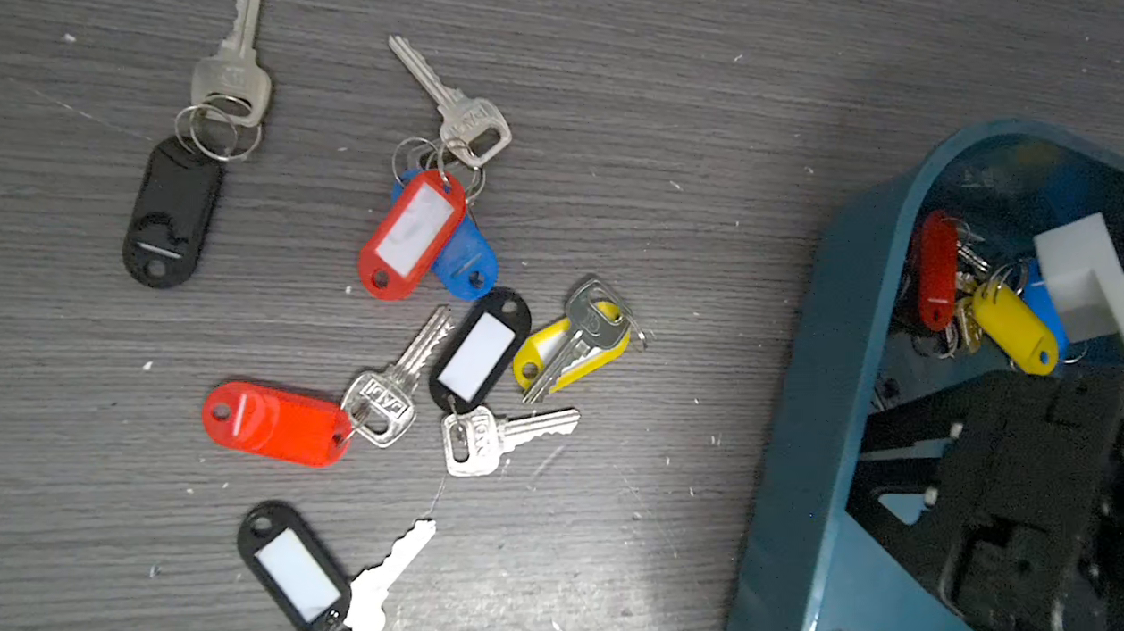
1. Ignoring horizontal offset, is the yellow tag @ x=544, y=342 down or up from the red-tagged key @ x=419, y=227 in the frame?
down
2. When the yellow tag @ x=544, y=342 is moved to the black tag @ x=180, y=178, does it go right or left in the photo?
left
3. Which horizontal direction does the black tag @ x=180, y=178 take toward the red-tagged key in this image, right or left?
right
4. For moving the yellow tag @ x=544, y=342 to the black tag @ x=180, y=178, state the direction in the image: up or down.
up
